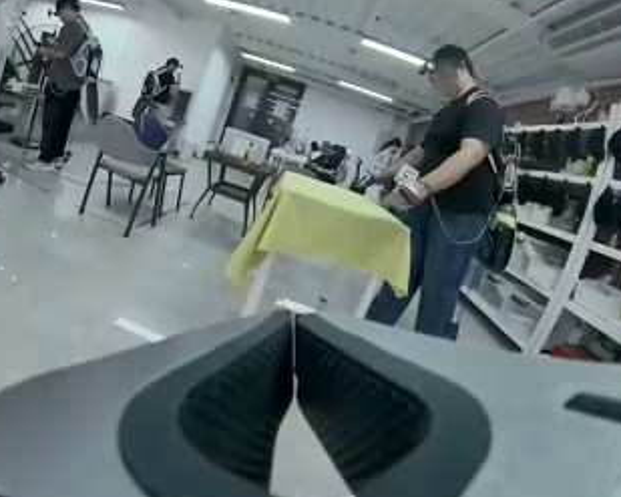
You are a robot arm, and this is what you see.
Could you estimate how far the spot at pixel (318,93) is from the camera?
432.5 cm.

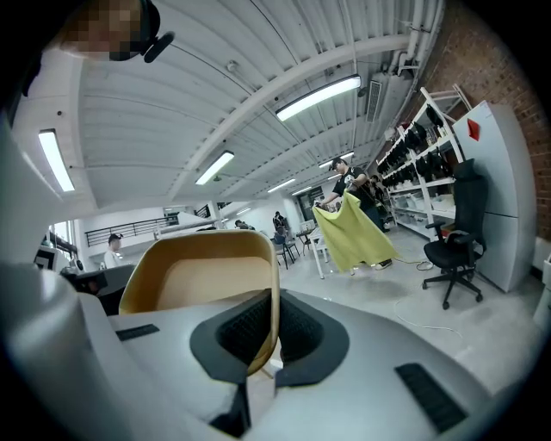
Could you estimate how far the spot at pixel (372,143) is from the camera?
366.1 cm.

